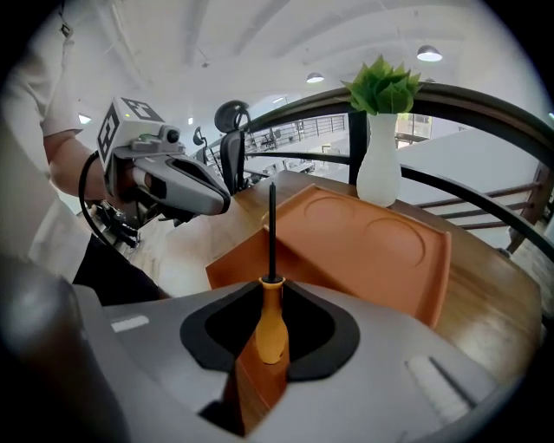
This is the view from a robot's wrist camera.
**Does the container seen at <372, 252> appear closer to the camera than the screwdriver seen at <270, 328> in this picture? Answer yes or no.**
No.

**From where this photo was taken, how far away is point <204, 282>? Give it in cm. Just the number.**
24.4

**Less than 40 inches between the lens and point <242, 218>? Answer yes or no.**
Yes.

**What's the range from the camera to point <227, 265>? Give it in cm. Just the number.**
21.5

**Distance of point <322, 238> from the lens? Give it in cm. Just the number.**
19.3

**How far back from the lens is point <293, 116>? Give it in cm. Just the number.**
44.3

